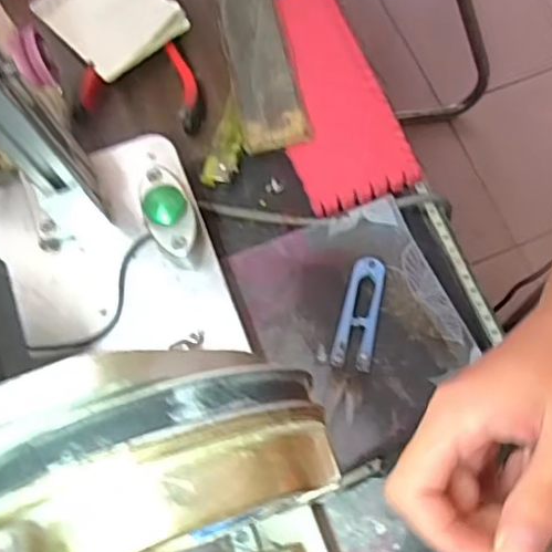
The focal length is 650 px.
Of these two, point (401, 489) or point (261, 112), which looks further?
point (261, 112)

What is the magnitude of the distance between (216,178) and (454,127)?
2.902 ft

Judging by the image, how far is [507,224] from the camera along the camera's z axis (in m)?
1.151

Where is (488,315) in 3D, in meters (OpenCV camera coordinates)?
(0.133, 0.025, 0.391)

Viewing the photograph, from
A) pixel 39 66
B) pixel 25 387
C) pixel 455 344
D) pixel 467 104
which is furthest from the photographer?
pixel 467 104

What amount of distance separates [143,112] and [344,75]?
139 mm

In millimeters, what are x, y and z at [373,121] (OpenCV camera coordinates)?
(66, -102, 434)

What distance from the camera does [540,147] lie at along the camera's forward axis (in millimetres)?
1205

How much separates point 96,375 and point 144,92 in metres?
0.324

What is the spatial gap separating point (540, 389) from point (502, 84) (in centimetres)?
111.8

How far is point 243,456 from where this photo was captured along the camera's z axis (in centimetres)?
19.9

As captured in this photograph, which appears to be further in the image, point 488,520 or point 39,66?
point 39,66

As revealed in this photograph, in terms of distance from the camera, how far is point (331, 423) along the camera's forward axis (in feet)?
1.241

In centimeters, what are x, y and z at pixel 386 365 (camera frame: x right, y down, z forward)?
(6.7, 5.5, 38.5)

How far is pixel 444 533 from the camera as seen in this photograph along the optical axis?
8.55 inches

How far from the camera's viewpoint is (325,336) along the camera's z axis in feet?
1.301

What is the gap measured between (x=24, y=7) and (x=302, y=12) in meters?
0.199

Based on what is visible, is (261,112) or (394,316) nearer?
(394,316)

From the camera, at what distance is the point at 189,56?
46.9cm

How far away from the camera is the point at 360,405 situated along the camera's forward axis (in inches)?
14.94

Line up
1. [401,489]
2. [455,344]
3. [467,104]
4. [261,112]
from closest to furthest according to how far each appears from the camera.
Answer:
[401,489]
[455,344]
[261,112]
[467,104]

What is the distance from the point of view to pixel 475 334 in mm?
388

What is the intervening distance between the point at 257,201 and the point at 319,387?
5.12 inches
